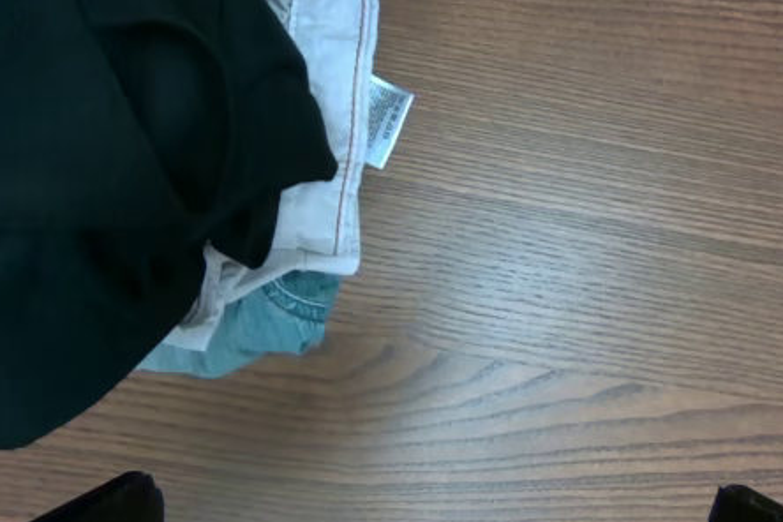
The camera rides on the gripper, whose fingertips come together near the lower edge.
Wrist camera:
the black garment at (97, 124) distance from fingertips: 15 cm.
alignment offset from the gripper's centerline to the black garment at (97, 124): Left: 10 cm / up: 5 cm.
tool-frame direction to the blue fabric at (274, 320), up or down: Down.
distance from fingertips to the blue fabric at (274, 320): 18 cm.
